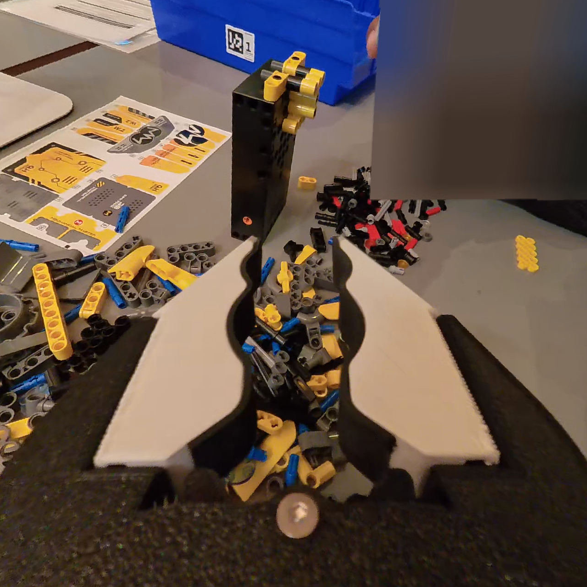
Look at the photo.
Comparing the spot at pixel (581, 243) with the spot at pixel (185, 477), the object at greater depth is the spot at pixel (581, 243).
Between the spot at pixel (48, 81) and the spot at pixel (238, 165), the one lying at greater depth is the spot at pixel (48, 81).
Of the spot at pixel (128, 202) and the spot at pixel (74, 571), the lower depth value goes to the spot at pixel (74, 571).
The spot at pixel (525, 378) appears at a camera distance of 227 millimetres.
